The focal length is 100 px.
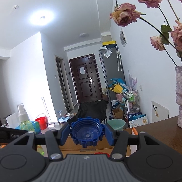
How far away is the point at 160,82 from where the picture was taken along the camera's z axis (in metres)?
0.928

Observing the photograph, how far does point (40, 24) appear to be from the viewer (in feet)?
6.851

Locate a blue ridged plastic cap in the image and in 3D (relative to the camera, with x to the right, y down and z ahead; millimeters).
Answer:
(87, 133), at (-4, 58, 135)

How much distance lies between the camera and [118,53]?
2.694 m

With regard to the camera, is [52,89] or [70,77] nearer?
[52,89]

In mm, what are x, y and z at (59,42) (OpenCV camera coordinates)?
(-1215, -1917, 3621)

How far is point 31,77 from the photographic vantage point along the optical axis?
2532mm

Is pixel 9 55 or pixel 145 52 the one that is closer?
pixel 145 52

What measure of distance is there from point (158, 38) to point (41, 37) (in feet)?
9.915

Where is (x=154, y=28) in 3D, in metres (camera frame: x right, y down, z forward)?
(0.616, -0.623, 0.743)

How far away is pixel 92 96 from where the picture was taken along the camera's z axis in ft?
15.276

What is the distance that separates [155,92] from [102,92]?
3.481 metres

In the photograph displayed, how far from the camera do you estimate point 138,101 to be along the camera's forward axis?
5.815 feet

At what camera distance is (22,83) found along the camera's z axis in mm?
2580

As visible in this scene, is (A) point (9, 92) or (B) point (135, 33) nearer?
(B) point (135, 33)

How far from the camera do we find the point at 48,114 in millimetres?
2605

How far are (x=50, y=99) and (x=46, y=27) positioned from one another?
2.044m

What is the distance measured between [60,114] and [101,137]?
2793mm
